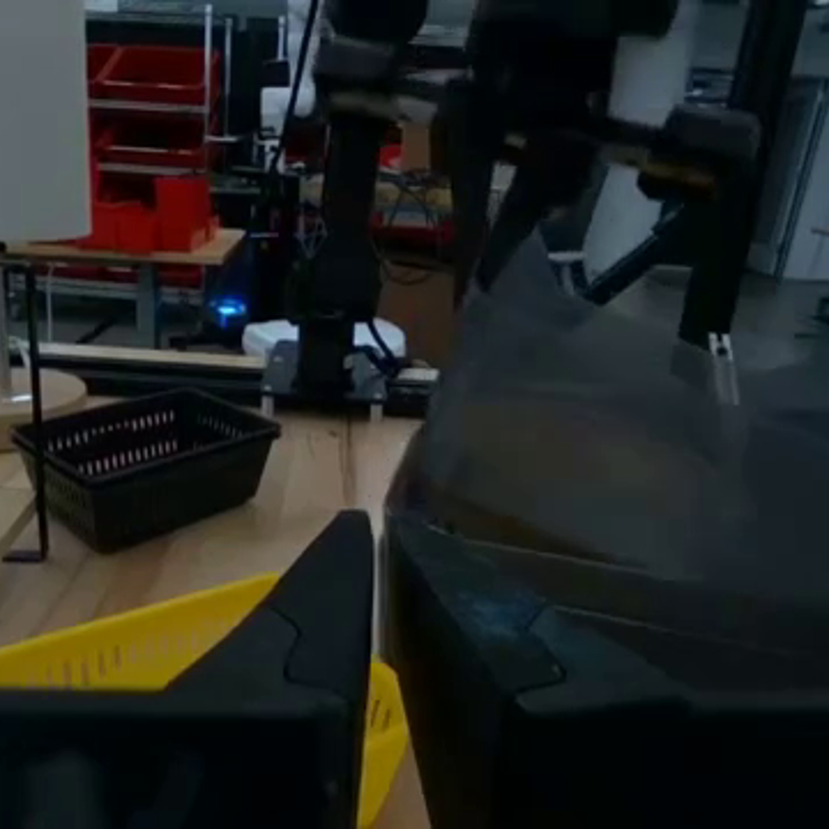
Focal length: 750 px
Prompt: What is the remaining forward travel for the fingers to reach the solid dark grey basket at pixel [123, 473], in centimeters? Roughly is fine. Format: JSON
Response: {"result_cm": 33}

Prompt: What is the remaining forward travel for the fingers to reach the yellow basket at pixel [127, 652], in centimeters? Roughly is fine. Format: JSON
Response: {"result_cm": 16}

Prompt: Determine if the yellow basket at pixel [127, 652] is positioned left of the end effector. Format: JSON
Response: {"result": true}

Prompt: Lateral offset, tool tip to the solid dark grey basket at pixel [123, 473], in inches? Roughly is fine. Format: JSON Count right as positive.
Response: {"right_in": -5}

